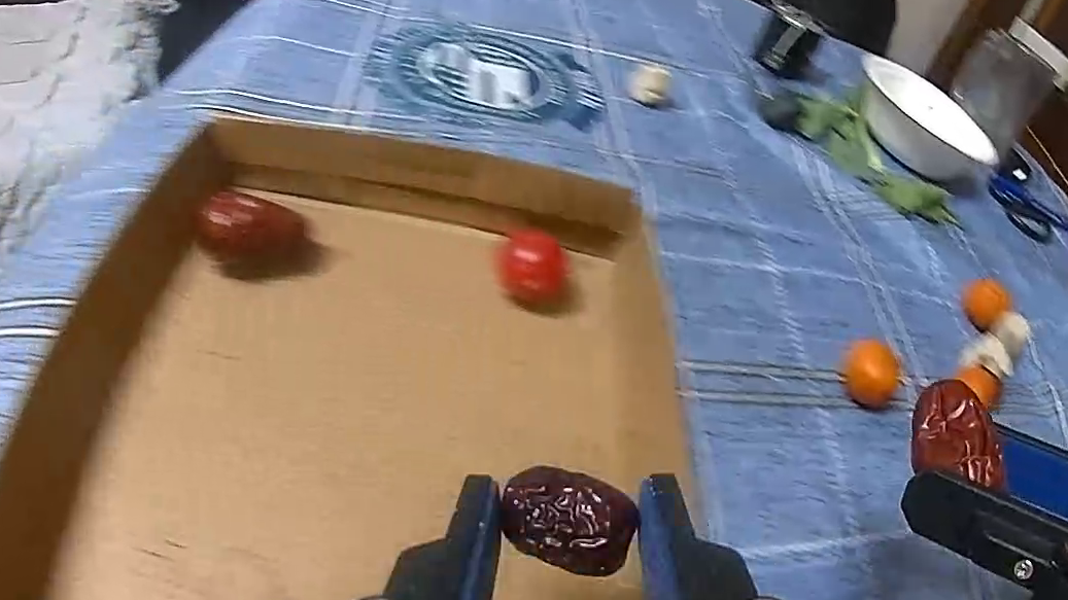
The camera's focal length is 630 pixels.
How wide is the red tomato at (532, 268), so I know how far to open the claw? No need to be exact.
1 inch
